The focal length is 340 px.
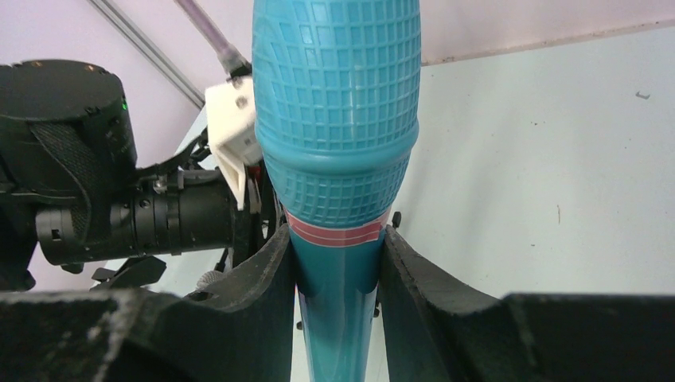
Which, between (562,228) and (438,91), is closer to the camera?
(562,228)

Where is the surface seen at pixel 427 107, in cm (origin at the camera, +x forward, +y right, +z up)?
(59.9, 15.3, 15.0)

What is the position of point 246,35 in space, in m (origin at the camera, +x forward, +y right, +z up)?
(0.762, -0.210, 0.351)

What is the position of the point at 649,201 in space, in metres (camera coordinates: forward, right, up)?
(0.379, 0.346, -0.010)

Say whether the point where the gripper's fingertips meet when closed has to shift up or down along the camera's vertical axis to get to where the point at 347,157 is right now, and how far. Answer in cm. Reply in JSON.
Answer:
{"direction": "up", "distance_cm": 2.5}

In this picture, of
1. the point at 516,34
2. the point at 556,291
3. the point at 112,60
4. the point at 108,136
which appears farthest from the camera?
the point at 112,60

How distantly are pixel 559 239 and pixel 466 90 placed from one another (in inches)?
11.70

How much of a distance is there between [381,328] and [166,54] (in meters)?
0.870

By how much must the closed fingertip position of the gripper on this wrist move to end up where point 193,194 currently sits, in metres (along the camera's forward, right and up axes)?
(0.070, -0.094, 0.016)

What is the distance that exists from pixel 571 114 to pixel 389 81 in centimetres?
51.6

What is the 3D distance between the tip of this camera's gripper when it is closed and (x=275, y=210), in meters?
0.098

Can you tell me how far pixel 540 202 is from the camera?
429 millimetres

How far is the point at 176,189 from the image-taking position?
21.7 cm

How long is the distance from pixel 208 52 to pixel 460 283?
36.14 inches

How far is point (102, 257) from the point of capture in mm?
211

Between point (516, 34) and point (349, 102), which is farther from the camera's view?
point (516, 34)

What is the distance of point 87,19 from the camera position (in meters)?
0.768

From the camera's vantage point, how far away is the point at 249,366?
66 millimetres

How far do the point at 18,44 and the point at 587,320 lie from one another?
0.963m

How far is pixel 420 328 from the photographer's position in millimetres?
67

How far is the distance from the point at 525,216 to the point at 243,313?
0.444 m

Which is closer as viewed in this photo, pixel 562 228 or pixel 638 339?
pixel 638 339

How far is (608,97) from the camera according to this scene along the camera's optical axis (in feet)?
1.527

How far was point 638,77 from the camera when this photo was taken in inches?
18.18

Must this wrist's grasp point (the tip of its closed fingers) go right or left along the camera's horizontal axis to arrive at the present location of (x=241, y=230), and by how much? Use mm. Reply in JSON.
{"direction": "left", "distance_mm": 62}

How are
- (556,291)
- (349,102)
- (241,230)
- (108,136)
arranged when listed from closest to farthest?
(349,102)
(108,136)
(241,230)
(556,291)

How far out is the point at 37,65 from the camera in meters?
0.172
